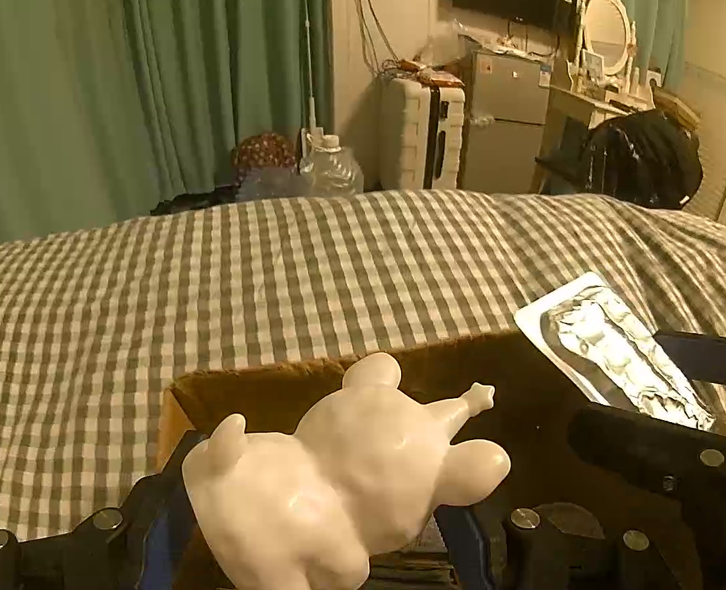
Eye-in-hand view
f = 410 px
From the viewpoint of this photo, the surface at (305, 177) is 1368 mm away.
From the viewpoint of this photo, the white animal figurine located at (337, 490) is 77 mm away.
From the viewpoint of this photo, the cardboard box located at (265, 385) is 146 mm away.
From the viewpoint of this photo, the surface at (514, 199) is 436 mm away.
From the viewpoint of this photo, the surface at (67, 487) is 182 mm away.
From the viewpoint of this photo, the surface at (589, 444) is 104 mm away.
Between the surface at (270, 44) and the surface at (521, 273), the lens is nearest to the surface at (521, 273).
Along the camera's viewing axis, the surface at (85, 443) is 207 mm out.
